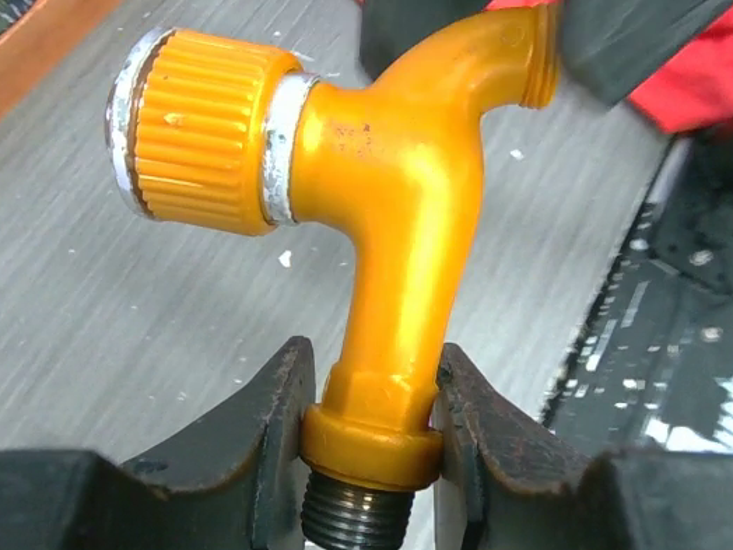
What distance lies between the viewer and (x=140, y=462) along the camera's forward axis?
0.077 meters

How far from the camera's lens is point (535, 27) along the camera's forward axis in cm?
11.2

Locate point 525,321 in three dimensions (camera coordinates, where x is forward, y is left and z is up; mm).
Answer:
(403, -107, -31)

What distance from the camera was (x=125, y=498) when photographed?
4.3 cm

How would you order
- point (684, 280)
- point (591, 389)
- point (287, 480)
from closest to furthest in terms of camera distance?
point (287, 480)
point (591, 389)
point (684, 280)

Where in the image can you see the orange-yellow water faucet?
(383, 184)

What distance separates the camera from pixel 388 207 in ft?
0.355

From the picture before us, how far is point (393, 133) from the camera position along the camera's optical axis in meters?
0.108

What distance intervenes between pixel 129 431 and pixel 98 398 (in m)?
0.027

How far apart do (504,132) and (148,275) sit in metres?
0.266

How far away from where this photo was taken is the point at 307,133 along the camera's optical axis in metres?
0.108

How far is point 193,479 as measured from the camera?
68 millimetres

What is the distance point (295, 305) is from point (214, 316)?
50mm

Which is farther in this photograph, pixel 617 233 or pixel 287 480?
pixel 617 233

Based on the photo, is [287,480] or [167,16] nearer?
[287,480]

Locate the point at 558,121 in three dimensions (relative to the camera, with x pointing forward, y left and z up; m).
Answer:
(0.453, -0.145, 0.115)

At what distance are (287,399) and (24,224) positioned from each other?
339 mm

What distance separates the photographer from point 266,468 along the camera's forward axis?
0.081 meters
